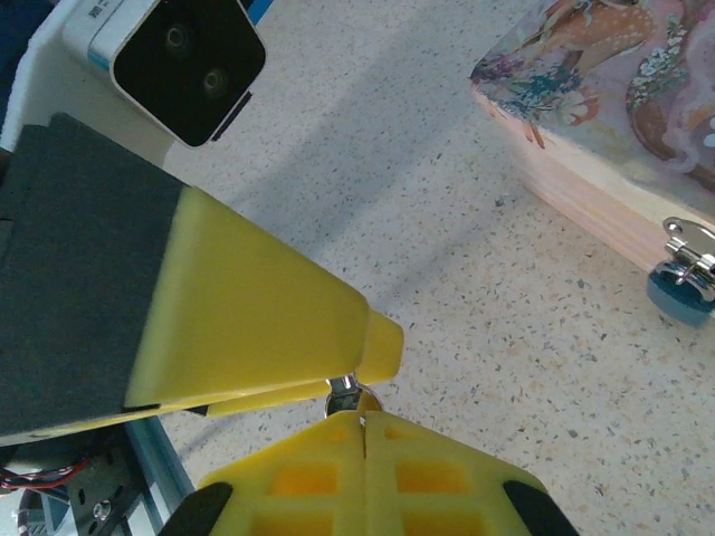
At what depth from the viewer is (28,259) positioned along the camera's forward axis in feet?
0.22

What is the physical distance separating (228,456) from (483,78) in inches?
11.29

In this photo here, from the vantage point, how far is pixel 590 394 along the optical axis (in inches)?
7.99

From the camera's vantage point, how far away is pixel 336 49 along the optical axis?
0.44 metres

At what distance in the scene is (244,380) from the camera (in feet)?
0.23

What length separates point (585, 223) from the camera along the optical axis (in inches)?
8.89

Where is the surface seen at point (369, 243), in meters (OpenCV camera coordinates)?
(0.007, -0.020, 0.314)

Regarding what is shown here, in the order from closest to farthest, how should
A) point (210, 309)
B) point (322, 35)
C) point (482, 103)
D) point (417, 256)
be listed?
point (210, 309)
point (482, 103)
point (417, 256)
point (322, 35)

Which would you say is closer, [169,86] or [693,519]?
[169,86]

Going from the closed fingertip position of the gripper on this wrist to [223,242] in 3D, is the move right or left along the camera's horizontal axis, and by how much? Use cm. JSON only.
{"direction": "left", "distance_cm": 2.3}

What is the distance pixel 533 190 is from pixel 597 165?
0.322 ft

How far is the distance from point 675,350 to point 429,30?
0.31 metres

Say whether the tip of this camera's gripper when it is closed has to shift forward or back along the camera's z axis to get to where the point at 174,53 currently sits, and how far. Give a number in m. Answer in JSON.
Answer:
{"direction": "forward", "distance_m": 0.028}

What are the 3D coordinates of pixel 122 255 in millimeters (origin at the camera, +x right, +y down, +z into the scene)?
(-36, -3, 66)

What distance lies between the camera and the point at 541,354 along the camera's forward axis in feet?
0.73

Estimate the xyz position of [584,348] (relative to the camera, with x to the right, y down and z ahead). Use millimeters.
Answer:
(110, 37, 212)

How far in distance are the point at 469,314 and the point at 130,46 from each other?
0.20m

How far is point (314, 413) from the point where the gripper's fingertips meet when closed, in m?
0.20

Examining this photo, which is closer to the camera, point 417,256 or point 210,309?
point 210,309

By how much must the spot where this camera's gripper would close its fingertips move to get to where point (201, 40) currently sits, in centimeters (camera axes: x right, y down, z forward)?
(-4.7, -10.2, 3.2)

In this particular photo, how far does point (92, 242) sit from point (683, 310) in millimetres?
199

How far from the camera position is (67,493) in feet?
1.26

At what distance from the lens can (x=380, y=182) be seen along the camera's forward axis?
33.2cm

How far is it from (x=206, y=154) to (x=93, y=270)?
18.87 inches

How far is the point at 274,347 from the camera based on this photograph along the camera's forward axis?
72 millimetres

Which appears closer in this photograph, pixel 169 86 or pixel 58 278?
pixel 58 278

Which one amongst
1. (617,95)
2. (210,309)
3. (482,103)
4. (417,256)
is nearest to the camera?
(210,309)
